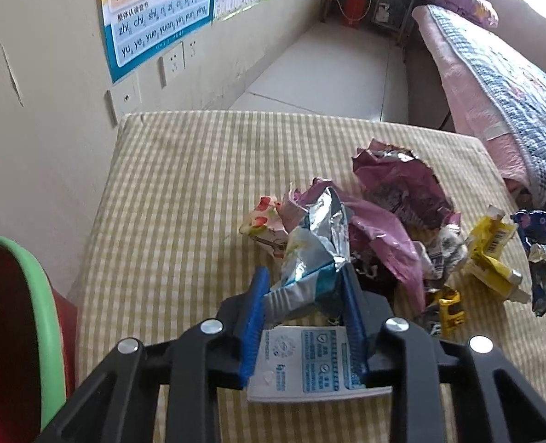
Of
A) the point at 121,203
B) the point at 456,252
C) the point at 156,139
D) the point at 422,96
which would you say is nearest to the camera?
the point at 456,252

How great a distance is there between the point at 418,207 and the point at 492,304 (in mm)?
143

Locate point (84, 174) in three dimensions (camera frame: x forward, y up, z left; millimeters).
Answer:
(483, 87, 390)

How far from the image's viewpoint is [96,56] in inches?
14.74

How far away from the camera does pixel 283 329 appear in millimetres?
170

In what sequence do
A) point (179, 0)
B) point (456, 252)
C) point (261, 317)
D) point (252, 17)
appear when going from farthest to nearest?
1. point (252, 17)
2. point (179, 0)
3. point (456, 252)
4. point (261, 317)

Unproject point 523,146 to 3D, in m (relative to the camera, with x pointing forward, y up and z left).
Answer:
(0.328, 0.121, -0.422)

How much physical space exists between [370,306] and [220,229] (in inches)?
7.03

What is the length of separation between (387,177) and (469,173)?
20.1 centimetres

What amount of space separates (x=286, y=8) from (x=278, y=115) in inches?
46.89

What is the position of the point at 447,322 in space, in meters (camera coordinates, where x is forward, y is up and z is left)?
(0.177, -0.081, -0.131)

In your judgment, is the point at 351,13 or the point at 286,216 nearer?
the point at 286,216

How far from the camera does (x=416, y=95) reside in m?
1.115

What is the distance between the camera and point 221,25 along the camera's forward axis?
2.328 feet

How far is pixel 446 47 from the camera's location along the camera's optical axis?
75.4cm

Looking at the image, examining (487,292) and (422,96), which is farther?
(422,96)

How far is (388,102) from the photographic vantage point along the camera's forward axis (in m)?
1.208

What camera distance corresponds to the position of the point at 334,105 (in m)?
1.135

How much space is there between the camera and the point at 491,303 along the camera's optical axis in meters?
0.226

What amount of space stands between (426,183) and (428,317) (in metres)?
0.116

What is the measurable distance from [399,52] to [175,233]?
2142 millimetres

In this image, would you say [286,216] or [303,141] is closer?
[286,216]

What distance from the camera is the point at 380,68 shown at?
1.421m
